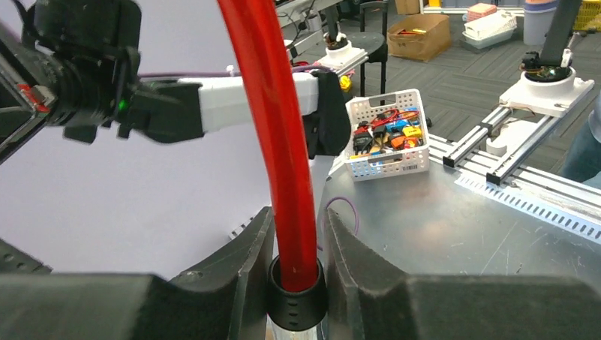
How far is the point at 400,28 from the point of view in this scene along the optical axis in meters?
3.457

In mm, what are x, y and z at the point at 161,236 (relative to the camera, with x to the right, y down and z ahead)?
(-322, 153, 747)

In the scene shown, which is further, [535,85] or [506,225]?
[535,85]

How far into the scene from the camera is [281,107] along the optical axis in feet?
0.276

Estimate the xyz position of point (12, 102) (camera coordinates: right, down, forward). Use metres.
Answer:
(-0.156, -0.036, 0.174)

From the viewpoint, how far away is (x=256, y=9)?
7.4cm

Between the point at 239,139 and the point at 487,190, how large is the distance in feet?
1.897

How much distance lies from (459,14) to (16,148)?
4.688 metres

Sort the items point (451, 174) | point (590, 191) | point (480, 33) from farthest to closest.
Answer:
point (480, 33) → point (451, 174) → point (590, 191)

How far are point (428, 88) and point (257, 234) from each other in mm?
2979

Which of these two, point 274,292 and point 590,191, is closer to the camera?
point 274,292

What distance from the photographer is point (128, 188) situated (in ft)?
2.203

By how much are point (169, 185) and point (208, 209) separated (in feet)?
0.384

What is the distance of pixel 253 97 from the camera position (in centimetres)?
8.4

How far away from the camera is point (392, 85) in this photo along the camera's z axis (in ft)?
9.902

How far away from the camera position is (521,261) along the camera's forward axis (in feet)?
1.855

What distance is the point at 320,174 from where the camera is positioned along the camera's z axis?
505 mm

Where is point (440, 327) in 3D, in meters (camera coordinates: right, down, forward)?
(0.014, 0.016, 0.031)

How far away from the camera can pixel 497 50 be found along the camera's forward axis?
2.910 m

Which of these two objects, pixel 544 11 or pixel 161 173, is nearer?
pixel 161 173

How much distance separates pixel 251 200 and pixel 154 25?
463 millimetres

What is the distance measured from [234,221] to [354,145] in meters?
0.396

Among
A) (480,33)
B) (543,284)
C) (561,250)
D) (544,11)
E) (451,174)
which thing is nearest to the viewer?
(543,284)
